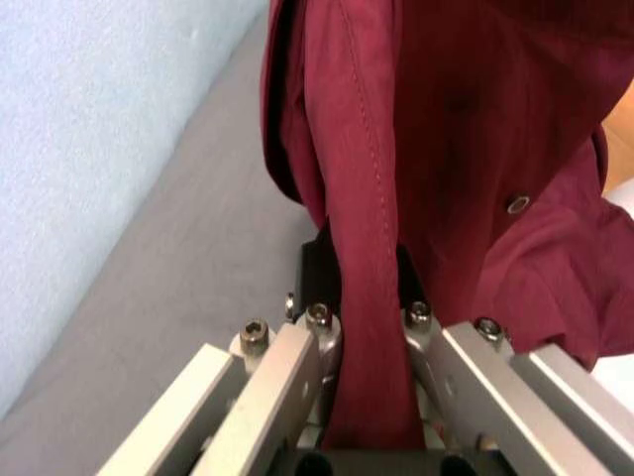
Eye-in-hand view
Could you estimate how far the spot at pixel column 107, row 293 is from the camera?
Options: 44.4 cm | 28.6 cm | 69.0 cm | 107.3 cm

44.4 cm

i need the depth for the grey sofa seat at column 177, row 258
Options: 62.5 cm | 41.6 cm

41.6 cm

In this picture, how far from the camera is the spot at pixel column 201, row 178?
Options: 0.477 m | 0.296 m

0.477 m

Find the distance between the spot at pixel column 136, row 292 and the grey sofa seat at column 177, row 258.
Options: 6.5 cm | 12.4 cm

6.5 cm

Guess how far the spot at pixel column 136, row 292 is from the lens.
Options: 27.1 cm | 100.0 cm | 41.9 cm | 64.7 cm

41.9 cm

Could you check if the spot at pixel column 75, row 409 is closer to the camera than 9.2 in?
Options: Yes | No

No

